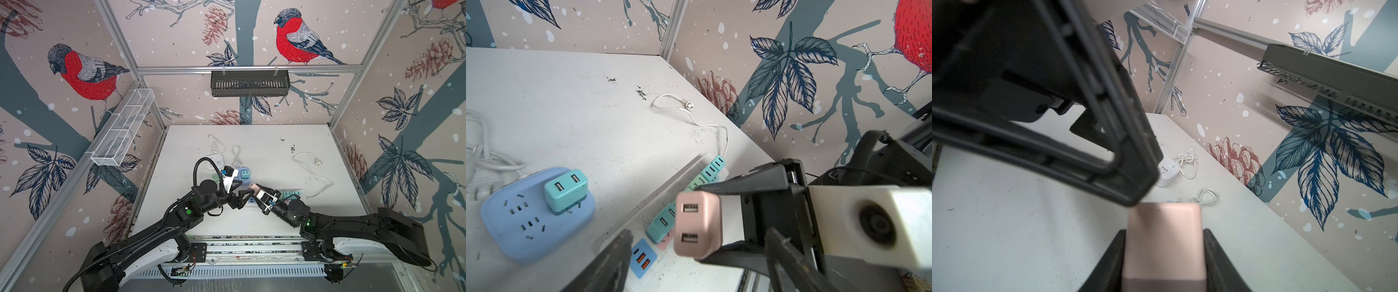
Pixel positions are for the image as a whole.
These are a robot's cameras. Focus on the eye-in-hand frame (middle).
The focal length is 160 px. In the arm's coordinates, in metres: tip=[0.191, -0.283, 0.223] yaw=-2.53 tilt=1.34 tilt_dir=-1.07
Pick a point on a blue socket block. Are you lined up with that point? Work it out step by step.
Blue socket block: pixel (534, 214)
Where the gripper would land if lowered straight down: (681, 251)
Offset right in the picture ≈ -0.144 m
Offset up in the picture ≈ 0.065 m
Picture right, in the arm's axes = (cos(yaw), sin(yaw)) = (cos(-2.53), sin(-2.53)) = (-0.819, -0.574)
Picture up, in the arm's axes = (-sin(yaw), cos(yaw)) = (0.574, -0.819)
Move = offset right × picture right + offset up × picture up = -0.144 × (-0.819, -0.574) + 0.065 × (0.574, -0.819) = (0.155, 0.029) m
Target = tip + move = (0.191, -0.283) + (0.155, 0.029) = (0.346, -0.254) m
Length of the move = √(0.155² + 0.029²) = 0.158 m
Lined up (within 0.02 m)? 0.158 ≥ 0.02, so no
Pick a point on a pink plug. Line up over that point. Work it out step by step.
Pink plug: pixel (698, 225)
Where the gripper would land if lowered straight down: (681, 251)
Offset right in the picture ≈ 0.007 m
Offset up in the picture ≈ 0.011 m
Picture right, in the arm's axes = (cos(yaw), sin(yaw)) = (cos(-2.53), sin(-2.53)) = (-0.819, -0.574)
Picture up, in the arm's axes = (-sin(yaw), cos(yaw)) = (0.574, -0.819)
Move = offset right × picture right + offset up × picture up = 0.007 × (-0.819, -0.574) + 0.011 × (0.574, -0.819) = (0.001, -0.013) m
Target = tip + move = (0.191, -0.283) + (0.001, -0.013) = (0.192, -0.296) m
Length of the move = √(0.001² + (-0.013)²) = 0.013 m
Lined up before moving (within 0.02 m)? 0.013 < 0.02, so yes
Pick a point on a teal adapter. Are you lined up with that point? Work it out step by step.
Teal adapter: pixel (565, 190)
Where the gripper would land if lowered straight down: (681, 251)
Offset right in the picture ≈ -0.114 m
Offset up in the picture ≈ 0.080 m
Picture right, in the arm's axes = (cos(yaw), sin(yaw)) = (cos(-2.53), sin(-2.53)) = (-0.819, -0.574)
Picture up, in the arm's axes = (-sin(yaw), cos(yaw)) = (0.574, -0.819)
Move = offset right × picture right + offset up × picture up = -0.114 × (-0.819, -0.574) + 0.080 × (0.574, -0.819) = (0.139, 0.000) m
Target = tip + move = (0.191, -0.283) + (0.139, 0.000) = (0.330, -0.283) m
Length of the move = √(0.139² + 0.000²) = 0.139 m
Lined up (within 0.02 m)? 0.139 ≥ 0.02, so no
